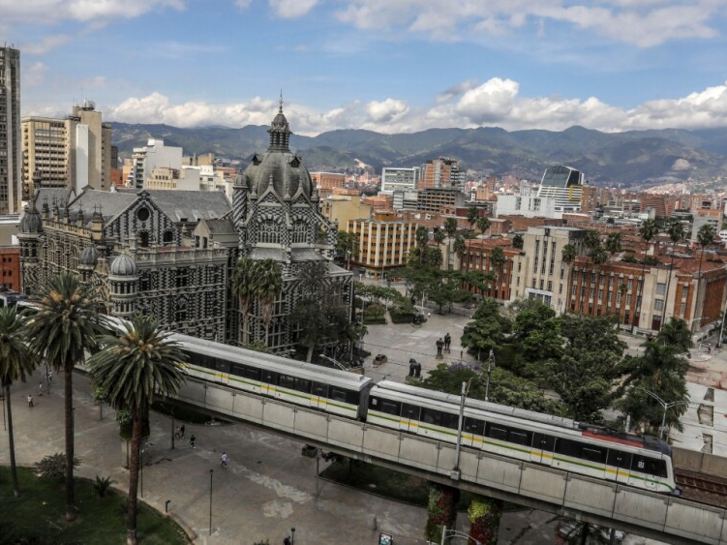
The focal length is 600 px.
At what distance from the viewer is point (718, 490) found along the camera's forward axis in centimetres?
4246

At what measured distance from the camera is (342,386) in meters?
42.2

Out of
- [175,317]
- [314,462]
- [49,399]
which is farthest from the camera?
[175,317]

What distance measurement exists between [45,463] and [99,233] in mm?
35957

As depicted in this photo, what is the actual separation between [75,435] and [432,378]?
35718 millimetres

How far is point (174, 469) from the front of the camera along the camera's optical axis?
50501 millimetres

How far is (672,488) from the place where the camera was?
35.2 meters

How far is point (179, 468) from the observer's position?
50711 millimetres

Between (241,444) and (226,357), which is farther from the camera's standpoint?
(241,444)

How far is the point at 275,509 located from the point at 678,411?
36891mm

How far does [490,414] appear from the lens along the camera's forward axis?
38553mm

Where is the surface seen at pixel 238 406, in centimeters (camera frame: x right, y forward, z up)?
(-945, 4446, -1009)

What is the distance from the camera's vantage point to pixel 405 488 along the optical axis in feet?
166

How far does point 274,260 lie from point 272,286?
5.60 meters

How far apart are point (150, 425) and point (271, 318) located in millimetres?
23776

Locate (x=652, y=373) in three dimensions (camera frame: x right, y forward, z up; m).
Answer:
(27.11, 57.93, -9.48)

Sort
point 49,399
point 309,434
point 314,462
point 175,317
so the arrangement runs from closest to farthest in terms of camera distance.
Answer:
point 309,434
point 314,462
point 49,399
point 175,317

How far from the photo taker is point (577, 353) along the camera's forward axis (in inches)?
2383

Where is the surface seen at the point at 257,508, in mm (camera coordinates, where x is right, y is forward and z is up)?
(-8196, 45285, -18120)

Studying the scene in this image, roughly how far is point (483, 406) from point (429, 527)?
902 cm

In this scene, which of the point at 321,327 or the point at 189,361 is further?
the point at 321,327

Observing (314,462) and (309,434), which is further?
(314,462)

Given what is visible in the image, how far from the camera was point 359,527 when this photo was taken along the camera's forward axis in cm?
4413
